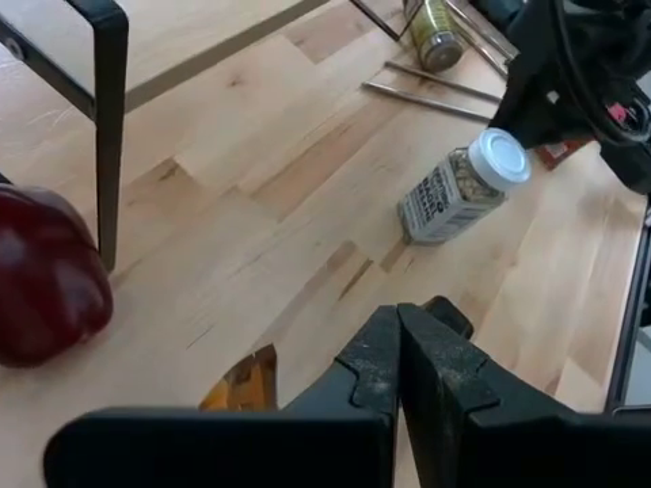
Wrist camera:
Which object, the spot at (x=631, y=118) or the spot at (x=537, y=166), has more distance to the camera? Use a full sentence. Between the spot at (x=631, y=118) and the spot at (x=537, y=166), the one lying at greater depth is the spot at (x=537, y=166).
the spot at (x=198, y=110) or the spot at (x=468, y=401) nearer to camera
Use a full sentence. Between the spot at (x=198, y=110) and the spot at (x=468, y=401), the one more in the foreground is the spot at (x=468, y=401).
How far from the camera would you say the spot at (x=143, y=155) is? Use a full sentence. The scene depth at the spot at (x=143, y=155) is 0.309m.
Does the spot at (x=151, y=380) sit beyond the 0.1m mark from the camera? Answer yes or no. yes
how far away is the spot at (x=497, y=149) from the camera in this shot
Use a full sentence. From where the picture was taken, the spot at (x=497, y=149) is about 0.288m away.
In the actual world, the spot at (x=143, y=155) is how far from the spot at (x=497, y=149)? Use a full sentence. The distance from the spot at (x=143, y=155) to the spot at (x=497, y=149) is 0.241m.
